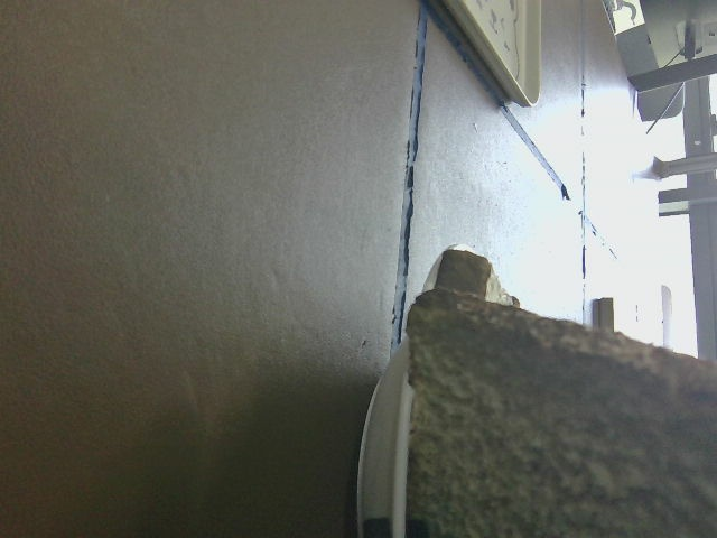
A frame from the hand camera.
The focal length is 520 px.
checking depth order, the spot at column 519, row 165 or the spot at column 598, row 296 nearer the camera? Reply in plain English.
Of the spot at column 519, row 165 and the spot at column 598, row 296, the camera is closer to the spot at column 519, row 165.
Estimate the distance between the camera and the spot at column 612, row 248. Reply in plain English.
In camera coordinates, the spot at column 612, row 248 has a depth of 75.2 cm.
Could you check which is nearer to the camera, the spot at column 410, row 284 or the spot at column 215, row 328? Reply in plain English.
Of the spot at column 410, row 284 and the spot at column 215, row 328, nearest the camera position is the spot at column 215, row 328.
Determine whether the spot at column 546, row 64 is located at a distance greater than 20 cm from the camera.
yes
